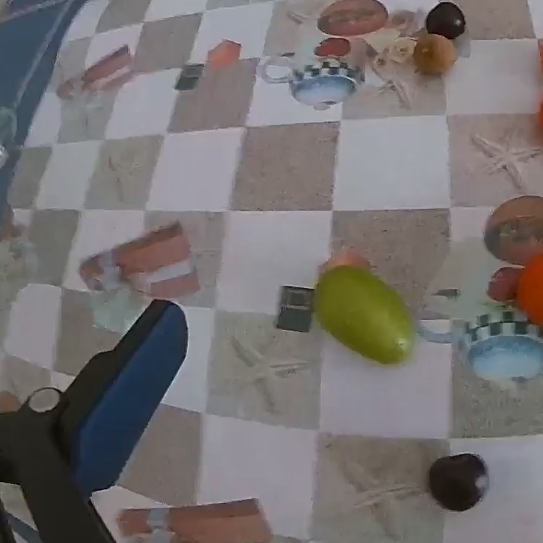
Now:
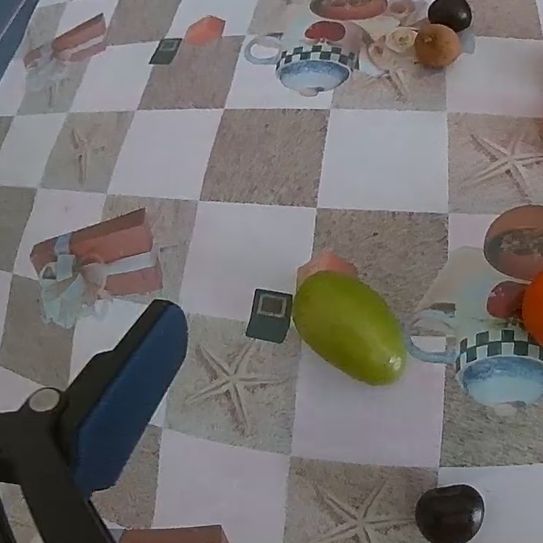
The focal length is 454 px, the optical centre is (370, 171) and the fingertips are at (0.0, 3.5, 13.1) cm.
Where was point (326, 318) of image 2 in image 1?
[342, 308]
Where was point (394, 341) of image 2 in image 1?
[403, 325]
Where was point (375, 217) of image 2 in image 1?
[384, 216]
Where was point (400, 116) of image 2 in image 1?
[403, 122]
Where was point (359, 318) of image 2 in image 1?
[371, 306]
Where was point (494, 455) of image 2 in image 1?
[498, 427]
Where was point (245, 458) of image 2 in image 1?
[278, 436]
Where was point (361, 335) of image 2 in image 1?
[373, 321]
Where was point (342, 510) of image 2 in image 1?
[365, 480]
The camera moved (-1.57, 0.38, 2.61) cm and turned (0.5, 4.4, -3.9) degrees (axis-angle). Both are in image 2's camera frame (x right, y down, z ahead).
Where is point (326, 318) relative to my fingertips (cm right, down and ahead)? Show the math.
In image 1: (342, 308)
Lens distortion: small
With the camera's turn undone = (342, 308) rotated by (-0.5, -4.4, 3.9) degrees = (297, 310)
Parallax in x = 297 - 326 = -29 px
Pixels from centre = 297 - 370 = -73 px
Depth = (focal length * move right - pixels from centre * move ahead) / parallax = (454 * (-1.57) - (-73) * 2.61) / (-29) = (-712.78 - (-190.53)) / (-29) = -522.25 / (-29) = 18.0 cm
Right of the camera ~ -1.8 cm
Down from the camera ~ 6.1 cm
From the fingertips = (right, down, depth) - fingertips = (-1.8, 6.1, 18.0) - (0.0, 3.5, 13.1) = (-1.8, 2.6, 4.9) cm
Is that point where the fingertips would close? no
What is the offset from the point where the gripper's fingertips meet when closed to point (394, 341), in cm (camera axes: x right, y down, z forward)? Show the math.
In image 1: (403, 325)
Lens distortion: small
With the camera's turn undone = (403, 325) rotated by (-0.5, -4.4, 3.9) degrees = (357, 330)
Parallax in x = 357 - 394 = -37 px
Pixels from centre = 357 - 370 = -13 px
Depth = (focal length * move right - pixels from centre * move ahead) / parallax = (454 * (-1.57) - (-13) * 2.61) / (-37) = (-712.78 - (-33.93)) / (-37) = -678.85 / (-37) = 18.3 cm
Right of the camera ~ 1.0 cm
Down from the camera ~ 7.3 cm
From the fingertips = (right, down, depth) - fingertips = (1.0, 7.3, 18.3) - (0.0, 3.5, 13.1) = (1.0, 3.8, 5.2) cm
Is that point where the fingertips would close? no
